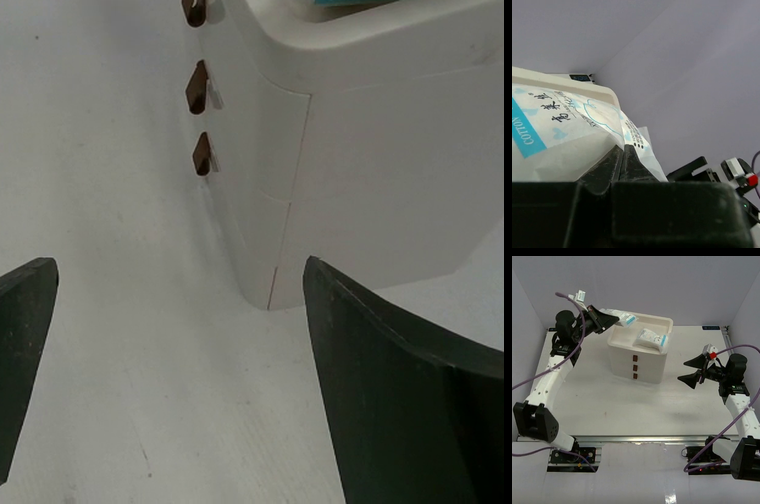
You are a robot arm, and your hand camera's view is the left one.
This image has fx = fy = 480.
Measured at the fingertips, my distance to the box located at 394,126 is 135 millimeters.
